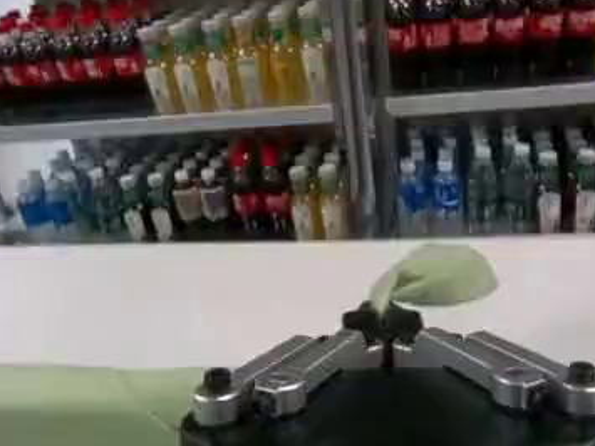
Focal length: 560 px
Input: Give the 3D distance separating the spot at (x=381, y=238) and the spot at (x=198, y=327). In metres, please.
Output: about 0.855 m
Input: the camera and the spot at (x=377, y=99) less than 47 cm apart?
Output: no
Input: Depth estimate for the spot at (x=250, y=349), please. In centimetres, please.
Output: about 39.5 cm
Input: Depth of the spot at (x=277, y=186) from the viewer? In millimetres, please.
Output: about 1303 mm
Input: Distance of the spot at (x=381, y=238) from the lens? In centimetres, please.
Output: about 124.2 cm
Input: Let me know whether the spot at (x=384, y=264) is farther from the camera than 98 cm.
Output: no
